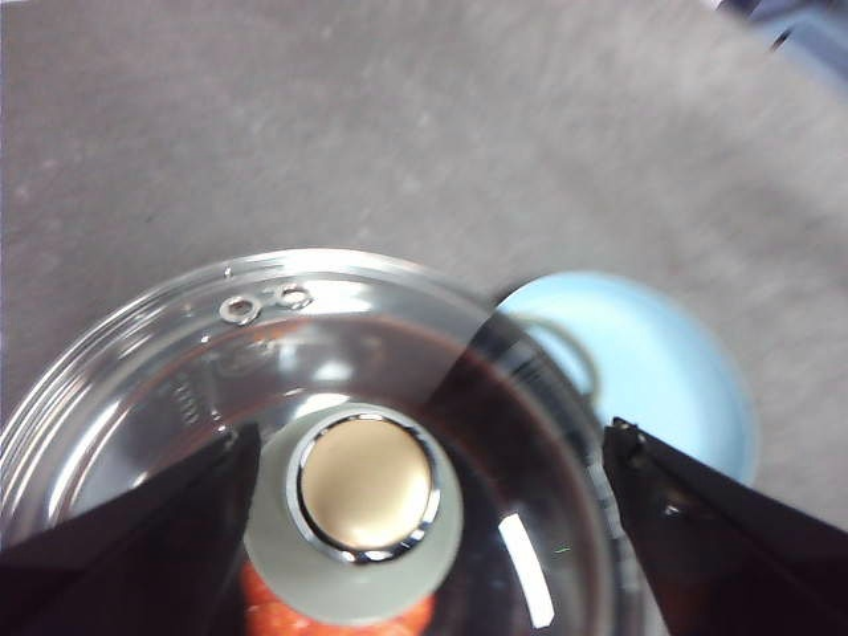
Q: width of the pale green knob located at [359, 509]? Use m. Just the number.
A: 0.040
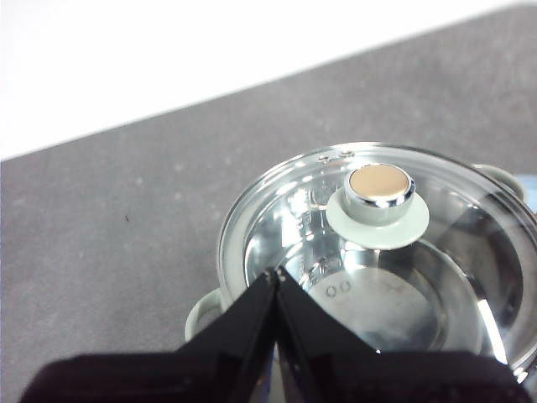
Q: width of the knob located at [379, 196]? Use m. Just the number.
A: 0.058
